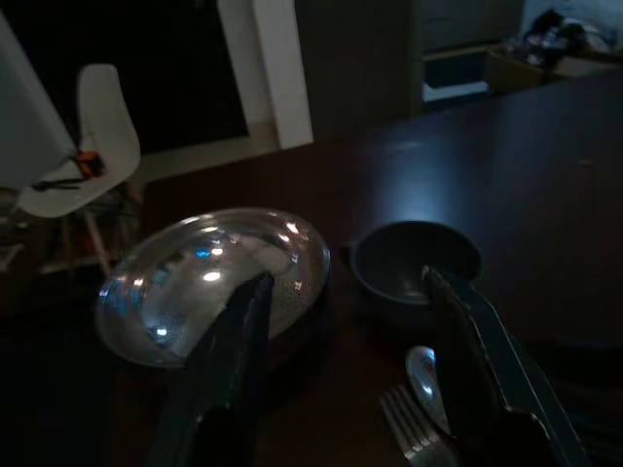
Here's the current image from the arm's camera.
Please report the distance between the lens and the dark bowl @ (414, 262). Answer in inches.

Depth: 13.7 inches.

What's nearer the camera in this picture, the silver bowl @ (210, 282) or the spot at pixel (391, 449)?

The closer one is the spot at pixel (391, 449).

What's the distance between the spot at pixel (267, 313) and the dark bowl @ (414, 262), in inches?

About 10.5 inches apart.

The spot at pixel (495, 341) is how far from the camera, in inches?

Estimated at 3.0 inches.

Range to the spot at pixel (173, 408), in inches?

It's roughly 2.7 inches from the lens.

Which is the more distant of the spot at pixel (267, 313) and the spot at pixel (126, 281)?

It would be the spot at pixel (126, 281).

Need depth of the spot at pixel (512, 395) from the camera. Answer in inches.

Depth: 2.6 inches.

Any idea how far the spot at pixel (283, 303) is from the spot at pixel (126, 281), in inches?

They're about 5.1 inches apart.

